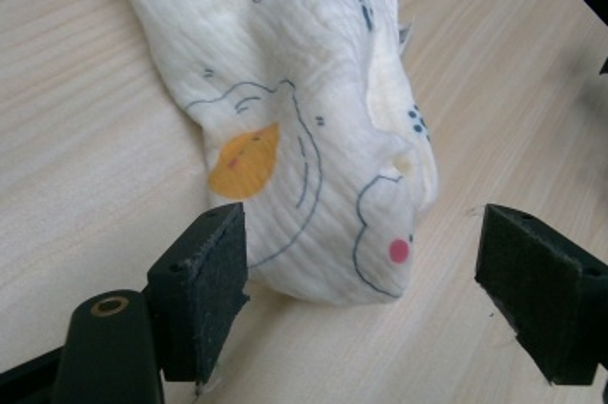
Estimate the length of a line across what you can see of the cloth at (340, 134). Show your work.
Physical size ≈ 9.2 cm
Edges: (206, 162), (421, 118)
Apparent size = sqrt((421 - 206)^2 + (162 - 118)^2) = 219 px
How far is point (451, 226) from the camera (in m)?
0.194
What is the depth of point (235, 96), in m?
0.152
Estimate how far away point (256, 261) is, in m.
0.130
